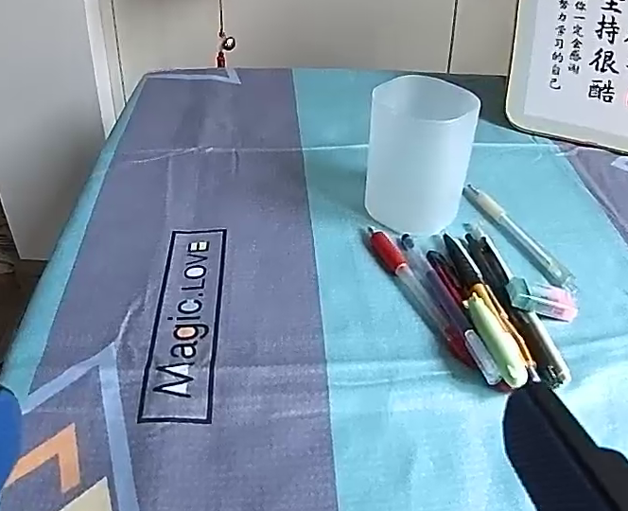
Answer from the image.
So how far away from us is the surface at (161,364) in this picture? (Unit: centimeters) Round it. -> Around 32cm.
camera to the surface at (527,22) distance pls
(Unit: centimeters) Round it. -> Estimated at 53cm.
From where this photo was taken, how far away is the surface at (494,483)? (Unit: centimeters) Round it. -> I'd say 27cm.
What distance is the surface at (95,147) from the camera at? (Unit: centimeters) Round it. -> I'd estimate 88cm.
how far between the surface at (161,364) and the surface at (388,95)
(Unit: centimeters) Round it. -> The distance is about 24cm.
